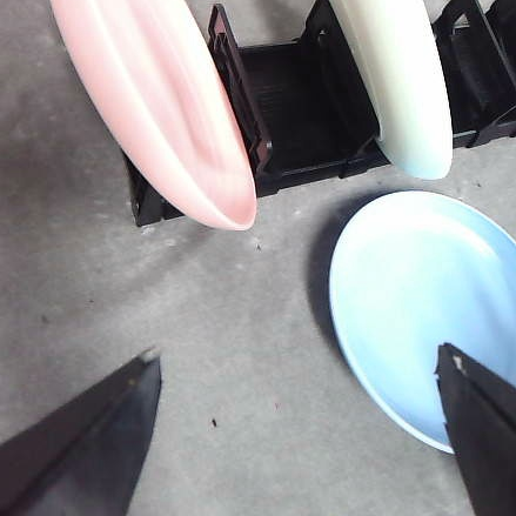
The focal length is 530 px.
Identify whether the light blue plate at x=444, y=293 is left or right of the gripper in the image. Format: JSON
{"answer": "right"}
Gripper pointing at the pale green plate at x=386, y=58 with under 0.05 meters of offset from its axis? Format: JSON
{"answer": false}
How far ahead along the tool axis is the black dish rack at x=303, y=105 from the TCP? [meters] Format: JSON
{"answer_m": 0.330}
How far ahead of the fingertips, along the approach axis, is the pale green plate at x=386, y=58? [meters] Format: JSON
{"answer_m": 0.188}
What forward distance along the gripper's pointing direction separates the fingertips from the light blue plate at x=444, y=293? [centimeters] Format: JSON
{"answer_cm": 28.7}
